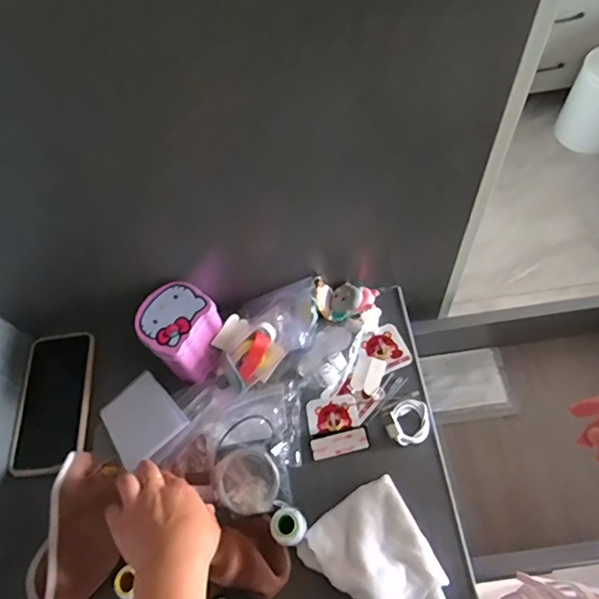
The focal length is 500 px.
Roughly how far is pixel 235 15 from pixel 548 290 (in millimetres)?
1163

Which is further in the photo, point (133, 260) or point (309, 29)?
point (133, 260)

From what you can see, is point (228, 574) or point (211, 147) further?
point (211, 147)

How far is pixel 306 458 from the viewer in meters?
0.53

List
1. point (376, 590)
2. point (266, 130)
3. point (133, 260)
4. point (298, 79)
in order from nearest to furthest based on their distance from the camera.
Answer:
point (376, 590) < point (298, 79) < point (266, 130) < point (133, 260)

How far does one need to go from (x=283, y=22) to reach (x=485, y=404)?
51.2cm

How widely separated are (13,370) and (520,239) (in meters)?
1.29

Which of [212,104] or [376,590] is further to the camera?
[212,104]

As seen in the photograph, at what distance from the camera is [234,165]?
57.9 centimetres

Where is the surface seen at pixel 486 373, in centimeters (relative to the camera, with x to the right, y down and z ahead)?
(25.5, 10.1, 68.0)

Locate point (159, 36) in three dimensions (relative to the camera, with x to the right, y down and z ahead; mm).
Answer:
(-143, -269, 510)

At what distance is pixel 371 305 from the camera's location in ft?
1.88

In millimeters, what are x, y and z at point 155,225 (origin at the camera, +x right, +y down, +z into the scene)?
(-180, -93, 621)

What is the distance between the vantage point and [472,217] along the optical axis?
20.58 inches

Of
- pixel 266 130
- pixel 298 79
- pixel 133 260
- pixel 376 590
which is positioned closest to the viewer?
pixel 376 590

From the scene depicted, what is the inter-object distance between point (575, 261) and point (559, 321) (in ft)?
2.73

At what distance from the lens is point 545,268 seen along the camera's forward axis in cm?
137.5

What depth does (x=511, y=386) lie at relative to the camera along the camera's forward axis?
67.3 centimetres

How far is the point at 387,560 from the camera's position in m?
0.46

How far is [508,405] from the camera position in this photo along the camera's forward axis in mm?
650

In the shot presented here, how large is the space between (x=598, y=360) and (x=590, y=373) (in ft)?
0.07

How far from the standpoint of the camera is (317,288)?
1.913 ft

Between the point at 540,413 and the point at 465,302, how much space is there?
71.7cm
